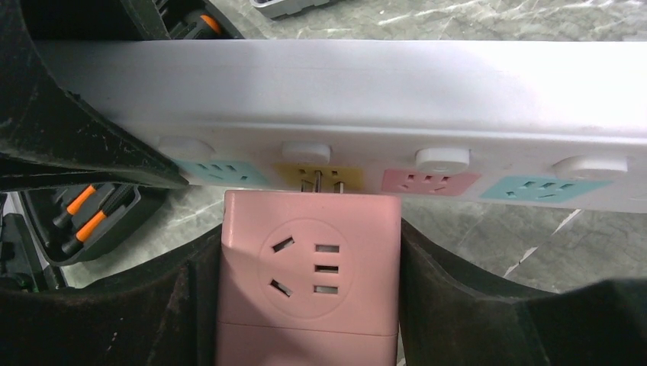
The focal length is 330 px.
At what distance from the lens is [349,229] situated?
106 millimetres

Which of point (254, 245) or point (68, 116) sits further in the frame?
point (254, 245)

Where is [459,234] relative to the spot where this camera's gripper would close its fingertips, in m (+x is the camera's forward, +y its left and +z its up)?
(0.062, -0.089, -0.015)

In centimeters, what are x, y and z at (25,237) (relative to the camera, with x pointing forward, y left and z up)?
(33.3, 30.9, -5.7)

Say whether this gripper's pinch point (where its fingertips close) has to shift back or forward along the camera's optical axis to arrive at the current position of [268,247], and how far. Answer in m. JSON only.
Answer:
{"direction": "back", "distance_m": 0.042}

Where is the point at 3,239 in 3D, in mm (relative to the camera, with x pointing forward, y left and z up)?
(336, 334, -59)

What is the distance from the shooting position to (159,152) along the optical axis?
4.64 inches

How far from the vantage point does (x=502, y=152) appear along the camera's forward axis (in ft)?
0.300

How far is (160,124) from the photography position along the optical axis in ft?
0.318

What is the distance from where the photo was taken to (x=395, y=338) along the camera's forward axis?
0.103 meters

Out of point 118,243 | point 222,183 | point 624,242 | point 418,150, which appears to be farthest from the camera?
point 118,243

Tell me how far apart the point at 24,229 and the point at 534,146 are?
1.471 ft

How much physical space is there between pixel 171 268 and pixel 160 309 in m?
0.014

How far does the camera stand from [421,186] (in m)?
0.120

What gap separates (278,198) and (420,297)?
53mm

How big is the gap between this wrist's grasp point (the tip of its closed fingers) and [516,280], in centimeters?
13.2

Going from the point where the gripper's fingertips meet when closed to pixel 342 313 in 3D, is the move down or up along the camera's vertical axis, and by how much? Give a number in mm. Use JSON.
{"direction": "down", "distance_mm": 23}

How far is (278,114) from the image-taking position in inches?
3.60

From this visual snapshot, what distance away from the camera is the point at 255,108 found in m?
0.092

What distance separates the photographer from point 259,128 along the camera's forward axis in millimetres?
94

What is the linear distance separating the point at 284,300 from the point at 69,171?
0.275 ft

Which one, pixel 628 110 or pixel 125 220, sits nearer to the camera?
pixel 628 110

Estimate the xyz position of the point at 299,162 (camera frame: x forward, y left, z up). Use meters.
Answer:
(0.107, 0.010, 0.006)

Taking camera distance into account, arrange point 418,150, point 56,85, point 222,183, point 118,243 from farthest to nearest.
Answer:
point 118,243 → point 222,183 → point 418,150 → point 56,85

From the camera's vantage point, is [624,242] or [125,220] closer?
[624,242]

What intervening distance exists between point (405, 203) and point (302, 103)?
15.4cm

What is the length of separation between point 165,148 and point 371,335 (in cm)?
8.9
